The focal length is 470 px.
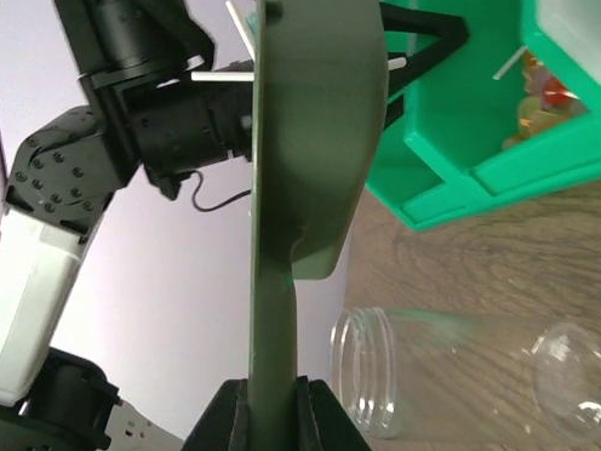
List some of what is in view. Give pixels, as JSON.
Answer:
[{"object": "small clear jar", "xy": [462, 369]}]

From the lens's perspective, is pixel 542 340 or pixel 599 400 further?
pixel 542 340

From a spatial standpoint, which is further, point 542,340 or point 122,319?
point 122,319

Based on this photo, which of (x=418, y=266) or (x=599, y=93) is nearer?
(x=599, y=93)

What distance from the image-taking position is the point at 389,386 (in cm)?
21.5

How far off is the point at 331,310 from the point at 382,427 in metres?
0.601

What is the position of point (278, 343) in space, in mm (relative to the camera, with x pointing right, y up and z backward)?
(-4, -21, -85)

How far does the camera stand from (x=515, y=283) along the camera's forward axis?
308 millimetres

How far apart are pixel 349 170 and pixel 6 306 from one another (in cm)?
33.5

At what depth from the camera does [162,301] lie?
0.782 meters

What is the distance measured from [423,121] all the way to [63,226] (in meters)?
0.239

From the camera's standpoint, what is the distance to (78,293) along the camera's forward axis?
2.495 feet

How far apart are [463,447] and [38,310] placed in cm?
33.1

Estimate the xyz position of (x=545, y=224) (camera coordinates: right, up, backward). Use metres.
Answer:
(0.142, 0.000, -0.284)

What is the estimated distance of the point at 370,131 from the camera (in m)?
0.088

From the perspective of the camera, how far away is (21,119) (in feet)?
2.367

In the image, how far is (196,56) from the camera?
0.964 feet

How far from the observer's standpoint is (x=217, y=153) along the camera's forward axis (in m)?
0.296
